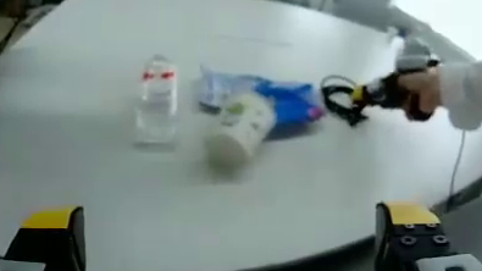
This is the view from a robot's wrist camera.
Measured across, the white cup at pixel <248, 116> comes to 5.7 cm.
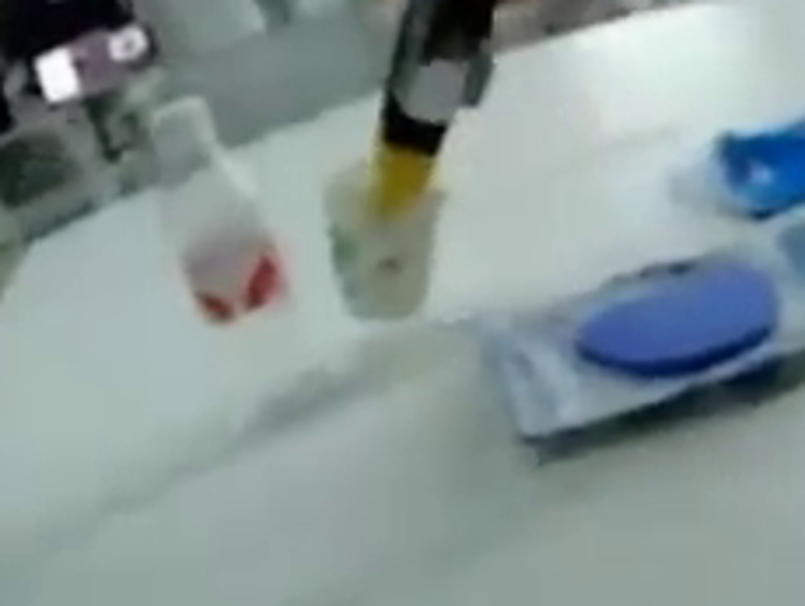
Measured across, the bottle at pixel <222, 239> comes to 4.7 cm.
